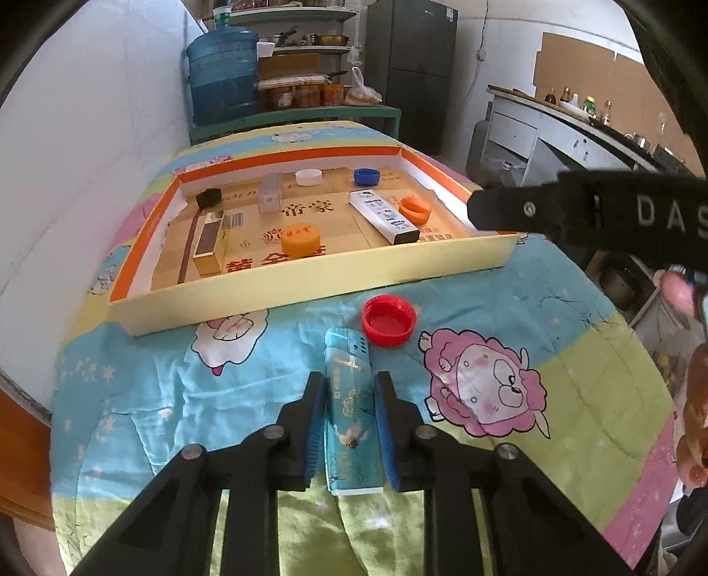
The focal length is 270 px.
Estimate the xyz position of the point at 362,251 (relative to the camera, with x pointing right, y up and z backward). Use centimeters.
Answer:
(0.6, 3.2, -15.0)

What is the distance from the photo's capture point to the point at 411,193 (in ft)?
0.901

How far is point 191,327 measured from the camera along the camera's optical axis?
0.148 meters

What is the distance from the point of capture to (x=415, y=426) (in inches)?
3.25

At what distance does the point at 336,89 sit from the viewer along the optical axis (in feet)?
2.655

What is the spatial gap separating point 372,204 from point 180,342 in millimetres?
186

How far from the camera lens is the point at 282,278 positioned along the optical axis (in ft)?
0.480

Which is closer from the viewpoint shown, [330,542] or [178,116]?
[330,542]

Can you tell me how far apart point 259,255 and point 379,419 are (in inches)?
5.91

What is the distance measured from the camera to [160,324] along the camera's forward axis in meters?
0.140

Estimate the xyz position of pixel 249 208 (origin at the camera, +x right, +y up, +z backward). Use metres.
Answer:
(-0.098, 0.098, -0.237)

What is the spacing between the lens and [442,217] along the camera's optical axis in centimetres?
24.8

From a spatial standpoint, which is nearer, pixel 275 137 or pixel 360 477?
pixel 360 477

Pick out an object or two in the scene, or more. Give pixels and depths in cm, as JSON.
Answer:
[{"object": "cloth", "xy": [487, 310], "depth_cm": 16.9}, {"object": "teal lighter", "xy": [352, 417], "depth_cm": 10.9}, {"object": "tray", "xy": [310, 277], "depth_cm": 15.2}]

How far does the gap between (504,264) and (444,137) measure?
2.415m

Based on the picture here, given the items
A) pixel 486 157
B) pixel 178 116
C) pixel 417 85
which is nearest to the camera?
pixel 178 116

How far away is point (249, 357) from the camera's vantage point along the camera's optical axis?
0.137 meters

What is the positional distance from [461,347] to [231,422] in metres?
0.131
